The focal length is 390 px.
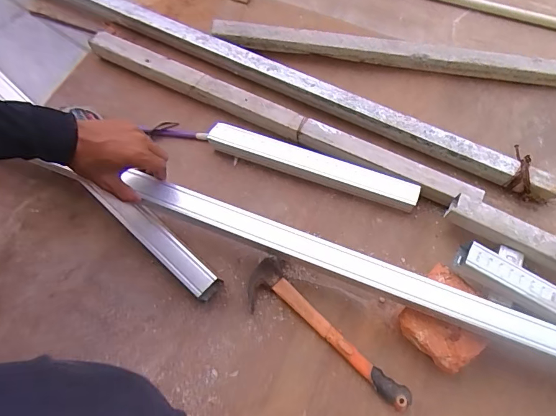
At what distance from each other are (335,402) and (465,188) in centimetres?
35.5

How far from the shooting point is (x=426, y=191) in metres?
0.579

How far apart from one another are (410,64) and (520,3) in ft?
1.150

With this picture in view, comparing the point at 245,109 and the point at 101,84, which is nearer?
the point at 245,109

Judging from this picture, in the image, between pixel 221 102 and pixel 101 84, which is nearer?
pixel 221 102

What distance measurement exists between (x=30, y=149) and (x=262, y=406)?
0.403 meters

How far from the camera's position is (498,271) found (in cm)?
47.0

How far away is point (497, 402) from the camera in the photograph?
1.599ft

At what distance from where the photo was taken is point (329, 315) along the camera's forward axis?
56.2cm

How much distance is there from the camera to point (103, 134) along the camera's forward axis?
0.507 m

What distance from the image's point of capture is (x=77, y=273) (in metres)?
0.623

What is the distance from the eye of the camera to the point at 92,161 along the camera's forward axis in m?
0.495

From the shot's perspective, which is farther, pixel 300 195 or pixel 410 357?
pixel 300 195

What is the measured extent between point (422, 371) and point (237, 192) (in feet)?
1.248

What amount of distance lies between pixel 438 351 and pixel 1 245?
0.639 metres

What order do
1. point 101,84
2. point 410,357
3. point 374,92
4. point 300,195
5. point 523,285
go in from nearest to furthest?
point 523,285 < point 410,357 < point 300,195 < point 374,92 < point 101,84

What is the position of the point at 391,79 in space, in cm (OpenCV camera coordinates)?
(21.3, -24.2, 69.5)

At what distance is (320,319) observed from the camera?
53.8 centimetres

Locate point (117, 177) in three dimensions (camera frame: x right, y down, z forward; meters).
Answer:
(-0.193, -0.039, 0.521)

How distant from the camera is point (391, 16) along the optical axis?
0.788 meters

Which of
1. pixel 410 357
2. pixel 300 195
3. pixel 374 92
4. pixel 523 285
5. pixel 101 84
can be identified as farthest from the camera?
pixel 101 84

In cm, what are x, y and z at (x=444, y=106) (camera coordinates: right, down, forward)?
(30.7, -18.8, 67.2)

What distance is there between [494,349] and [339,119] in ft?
1.410
